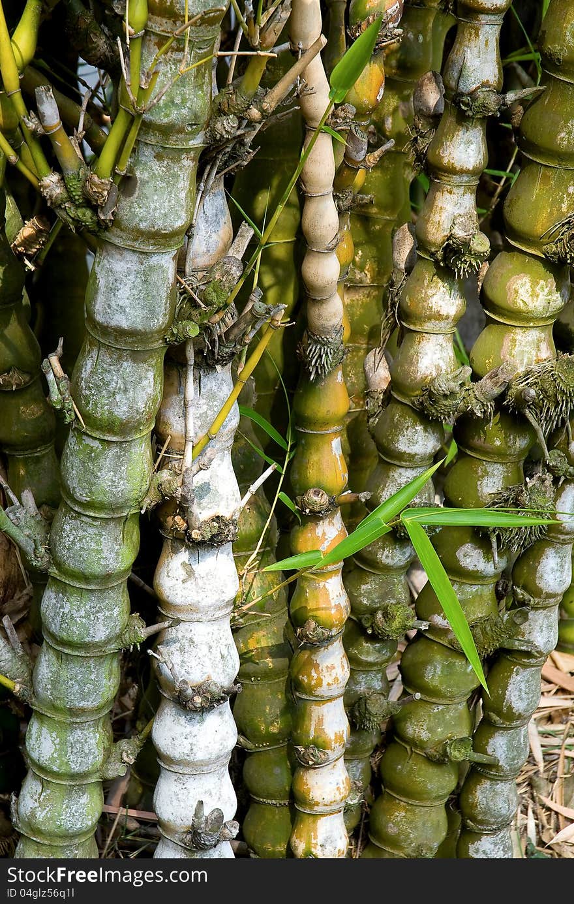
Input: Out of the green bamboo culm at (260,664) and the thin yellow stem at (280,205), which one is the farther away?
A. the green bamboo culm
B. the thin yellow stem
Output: A. the green bamboo culm
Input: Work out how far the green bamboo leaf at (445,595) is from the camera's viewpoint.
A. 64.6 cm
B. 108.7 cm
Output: B. 108.7 cm
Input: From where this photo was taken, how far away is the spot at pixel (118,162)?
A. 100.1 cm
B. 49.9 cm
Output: A. 100.1 cm
